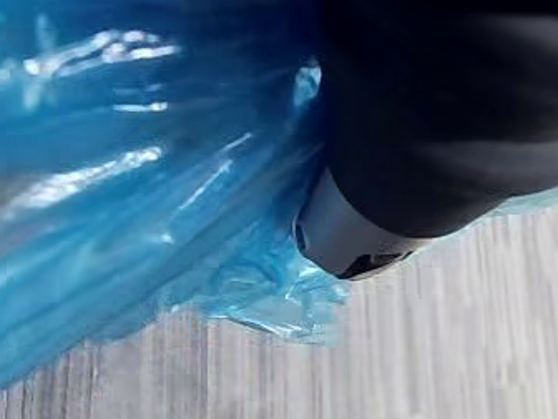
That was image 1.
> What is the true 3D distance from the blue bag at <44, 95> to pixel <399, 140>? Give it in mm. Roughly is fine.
~58 mm.
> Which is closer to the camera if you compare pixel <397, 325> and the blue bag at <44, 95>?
The blue bag at <44, 95>.
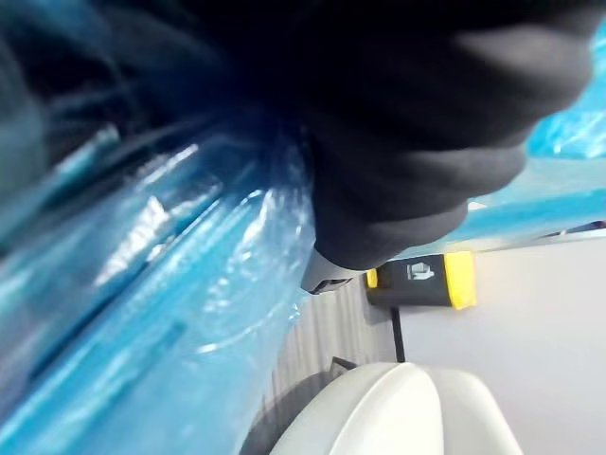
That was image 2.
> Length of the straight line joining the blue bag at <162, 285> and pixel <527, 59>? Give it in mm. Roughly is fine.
~78 mm.
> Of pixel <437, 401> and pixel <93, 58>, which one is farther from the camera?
Pixel <437, 401>.
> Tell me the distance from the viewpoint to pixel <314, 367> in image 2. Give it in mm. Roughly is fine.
~1031 mm.
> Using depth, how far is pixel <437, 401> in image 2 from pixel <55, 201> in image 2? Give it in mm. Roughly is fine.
~1106 mm.
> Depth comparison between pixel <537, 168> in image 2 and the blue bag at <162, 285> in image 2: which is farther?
Pixel <537, 168> in image 2.
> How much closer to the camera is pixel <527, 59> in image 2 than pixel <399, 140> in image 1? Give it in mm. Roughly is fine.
35 mm.
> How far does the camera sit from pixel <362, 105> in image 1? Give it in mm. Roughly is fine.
~79 mm.
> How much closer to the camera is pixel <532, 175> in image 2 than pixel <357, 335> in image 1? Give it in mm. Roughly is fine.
867 mm.
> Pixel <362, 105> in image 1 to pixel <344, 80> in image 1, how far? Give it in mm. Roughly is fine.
~5 mm.
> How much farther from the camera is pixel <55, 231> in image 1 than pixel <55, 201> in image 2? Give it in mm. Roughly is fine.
31 mm.
